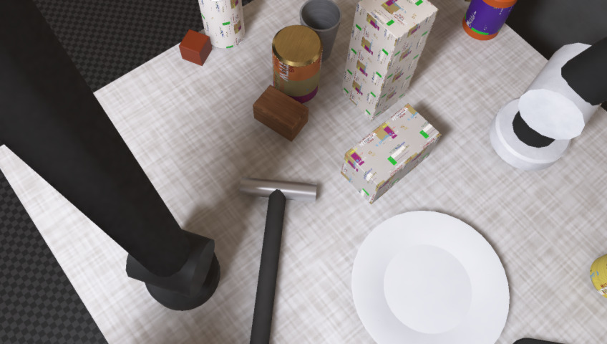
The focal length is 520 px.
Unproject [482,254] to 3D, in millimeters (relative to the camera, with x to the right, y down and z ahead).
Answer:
(252, 115, 735)

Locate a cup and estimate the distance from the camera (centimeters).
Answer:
(321, 20), 84.8 centimeters

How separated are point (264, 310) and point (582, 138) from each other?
56.7 cm

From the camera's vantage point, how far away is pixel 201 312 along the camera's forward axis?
0.704 m

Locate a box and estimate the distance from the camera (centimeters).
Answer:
(389, 153), 73.1 centimeters

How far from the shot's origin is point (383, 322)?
695 mm

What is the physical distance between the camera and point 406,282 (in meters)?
0.725

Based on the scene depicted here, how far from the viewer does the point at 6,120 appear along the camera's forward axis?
257 millimetres

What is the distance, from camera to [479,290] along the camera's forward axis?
72.0cm

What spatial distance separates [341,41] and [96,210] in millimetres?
608

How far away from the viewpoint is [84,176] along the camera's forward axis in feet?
1.090

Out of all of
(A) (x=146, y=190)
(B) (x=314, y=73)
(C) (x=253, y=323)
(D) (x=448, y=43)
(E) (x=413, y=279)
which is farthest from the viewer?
(D) (x=448, y=43)

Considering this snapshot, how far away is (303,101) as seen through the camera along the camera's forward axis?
831mm

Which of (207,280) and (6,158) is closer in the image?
(207,280)

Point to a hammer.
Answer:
[271,244]

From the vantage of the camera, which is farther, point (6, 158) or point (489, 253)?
point (6, 158)

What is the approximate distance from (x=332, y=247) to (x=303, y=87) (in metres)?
0.244

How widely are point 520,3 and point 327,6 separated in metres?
0.677

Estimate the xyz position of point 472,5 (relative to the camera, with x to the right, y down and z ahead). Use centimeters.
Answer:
(28.0, -27.5, 86.6)

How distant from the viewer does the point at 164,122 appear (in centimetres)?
81.8
